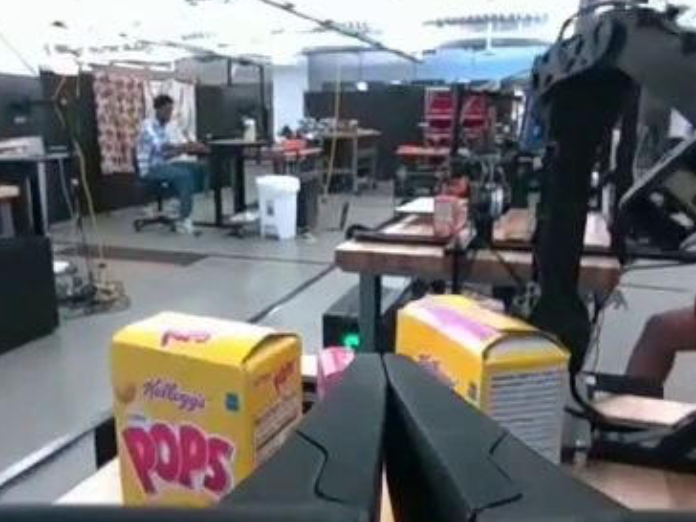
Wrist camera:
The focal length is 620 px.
Is the surface at x=77, y=304 further back in the scene than the surface at x=245, y=2?
Options: Yes | No
Answer: No
Work out how far the surface at x=77, y=471 is from the camera's viewpoint.
Options: 226 centimetres | 119 centimetres
Answer: 226 centimetres
Say the depth of the surface at x=280, y=109.
Options: 568 centimetres | 863 centimetres
Answer: 568 centimetres
Estimate the distance from the camera to the surface at x=81, y=301.
Options: 271 centimetres | 411 centimetres
Answer: 411 centimetres
